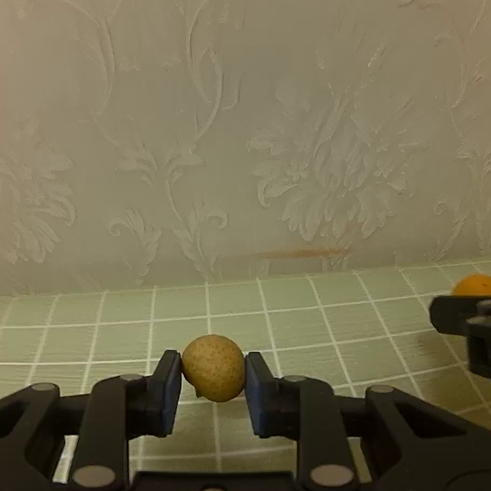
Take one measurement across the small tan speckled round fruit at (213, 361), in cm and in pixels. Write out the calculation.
Actual span ≈ 2.5 cm
Opposite edges: (213, 334), (213, 400)
Span in pixels = 400 - 334 = 66 px
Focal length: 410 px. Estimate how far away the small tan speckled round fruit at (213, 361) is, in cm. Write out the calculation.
Distance = focal length * actual span / span in pixels = 410 * 2.5 / 66 = 15.5 cm
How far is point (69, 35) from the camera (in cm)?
22.8
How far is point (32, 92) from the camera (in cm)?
24.5
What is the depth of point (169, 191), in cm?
29.0
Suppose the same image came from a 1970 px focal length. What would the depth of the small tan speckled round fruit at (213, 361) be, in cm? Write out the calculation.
Distance = focal length * actual span / span in pixels = 1970 * 2.5 / 66 = 74.6 cm
